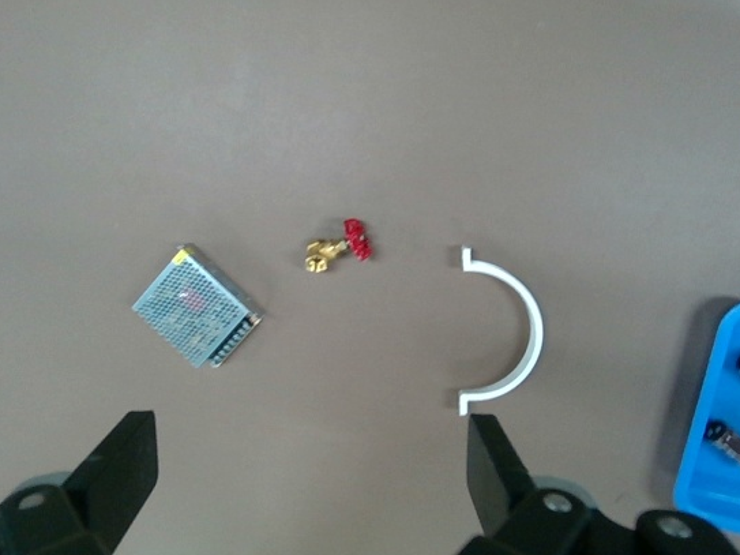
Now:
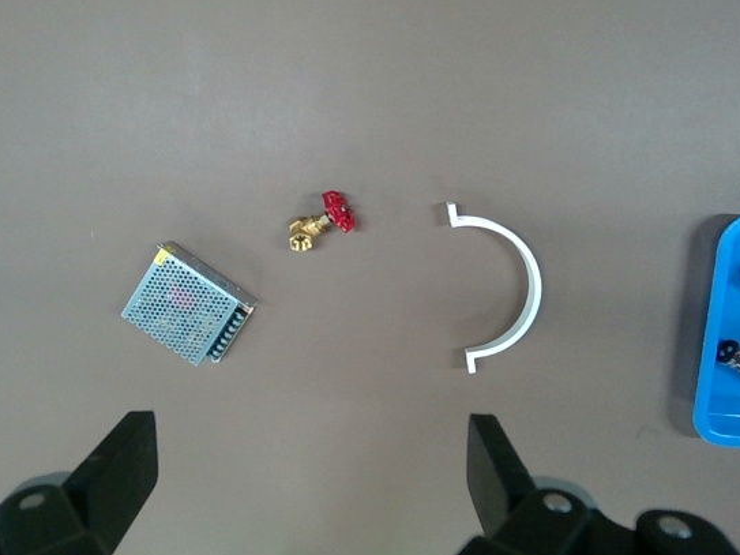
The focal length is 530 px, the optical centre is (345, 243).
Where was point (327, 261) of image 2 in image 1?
[339, 285]
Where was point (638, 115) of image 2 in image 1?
[657, 189]
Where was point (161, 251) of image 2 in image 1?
[181, 252]
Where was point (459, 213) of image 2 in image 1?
[473, 258]
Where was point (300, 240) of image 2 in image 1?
[316, 261]
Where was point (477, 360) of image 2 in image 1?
[470, 403]
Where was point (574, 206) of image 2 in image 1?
[584, 267]
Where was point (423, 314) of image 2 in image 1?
[423, 350]
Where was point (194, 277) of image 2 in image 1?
[208, 281]
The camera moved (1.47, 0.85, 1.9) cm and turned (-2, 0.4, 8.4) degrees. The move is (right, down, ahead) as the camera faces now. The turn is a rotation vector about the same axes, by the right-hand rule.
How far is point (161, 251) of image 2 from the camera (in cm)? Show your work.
Match in image 1: (181, 252)
Lens distortion: small
Without the rotation = (181, 252) rotated by (2, -0.4, -8.4) degrees = (179, 258)
Disparity in x = 179 - 161 = 18 px
Pixels from centre = 179 - 345 = -166 px
Depth = (focal length * move right - pixels from centre * move ahead) / disparity = (530 * 1.47 - (-166) * 1.9) / 18 = (779.1 - (-315.4)) / 18 = 1094.5 / 18 = 60.8 cm
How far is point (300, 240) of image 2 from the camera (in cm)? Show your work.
Match in image 1: (316, 261)
Lens distortion: small
Without the rotation = (316, 261) rotated by (2, -0.4, -8.4) degrees = (314, 247)
Disparity in x = 314 - 300 = 14 px
Pixels from centre = 314 - 345 = -31 px
Depth = (focal length * move right - pixels from centre * move ahead) / disparity = (530 * 1.47 - (-31) * 1.9) / 14 = (779.1 - (-58.9)) / 14 = 838 / 14 = 59.9 cm
